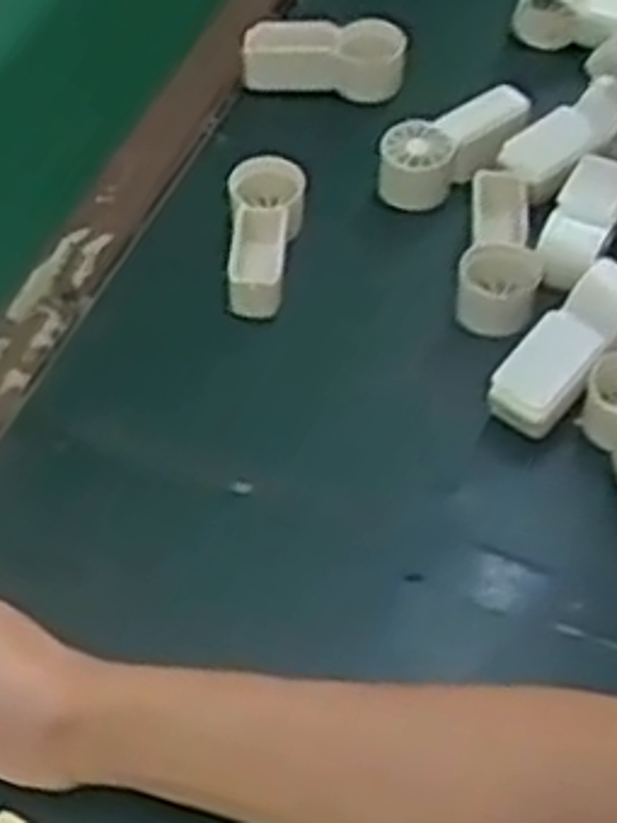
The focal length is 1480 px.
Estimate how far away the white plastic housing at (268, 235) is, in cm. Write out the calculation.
Edge pixels: (266, 154), (266, 319)
Real size ≈ 8.5 cm
Apparent size = 319 - 154 = 165 px
Distance = focal length * real size / apparent size = 1480 * 8.5 / 165 = 76.2 cm
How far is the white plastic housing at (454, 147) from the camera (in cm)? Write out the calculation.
Edge pixels: (378, 178), (529, 120)
Real size ≈ 8.6 cm
Apparent size = sqrt((529 - 378)^2 + (178 - 120)^2) = 162 px
Distance = focal length * real size / apparent size = 1480 * 8.6 / 162 = 78.6 cm
